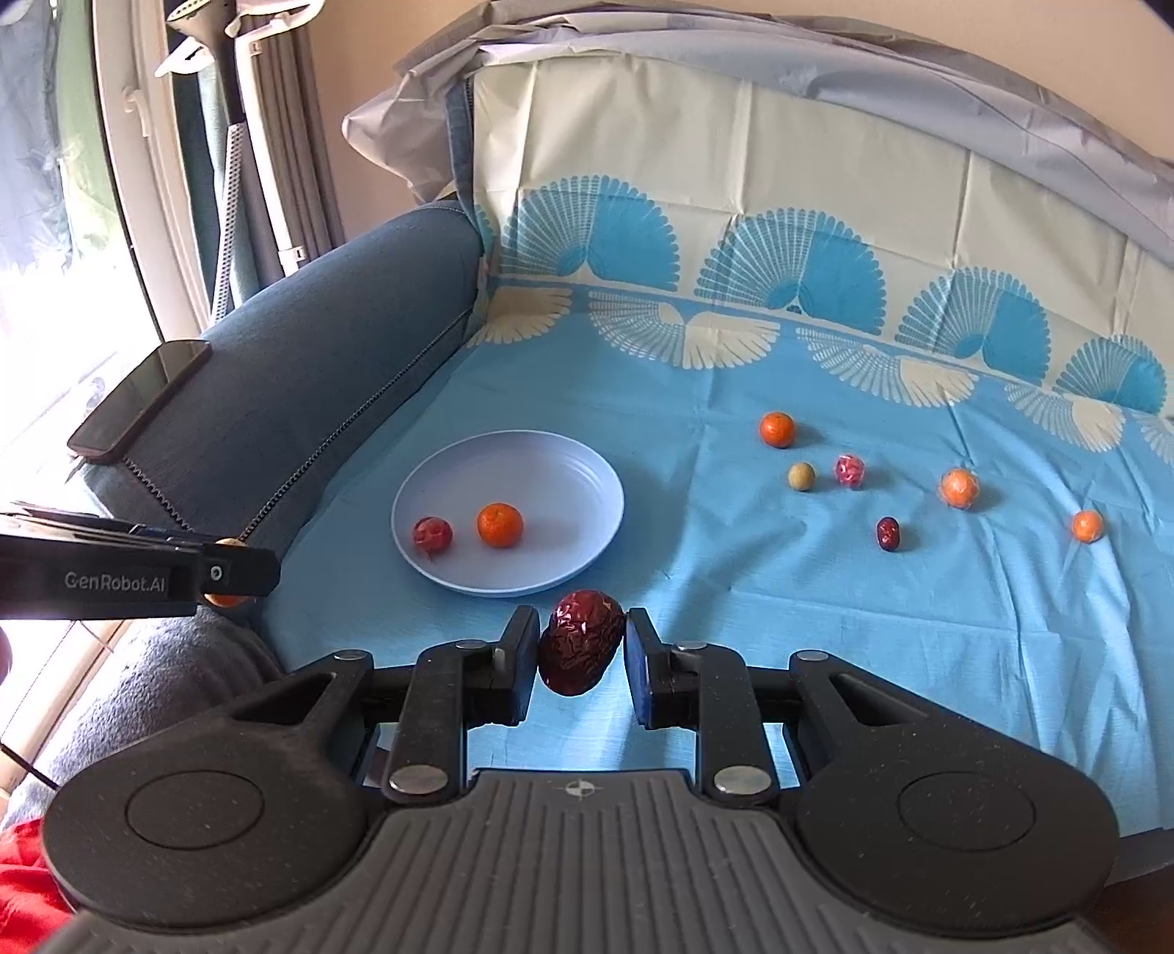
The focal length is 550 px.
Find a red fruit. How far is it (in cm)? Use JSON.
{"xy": [580, 641], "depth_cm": 12.6}
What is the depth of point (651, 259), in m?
0.726
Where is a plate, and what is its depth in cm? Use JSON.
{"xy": [569, 494], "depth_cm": 49.0}
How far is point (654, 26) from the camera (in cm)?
55.3
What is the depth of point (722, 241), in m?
0.687
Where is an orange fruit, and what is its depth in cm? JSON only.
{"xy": [499, 521], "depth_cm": 44.2}
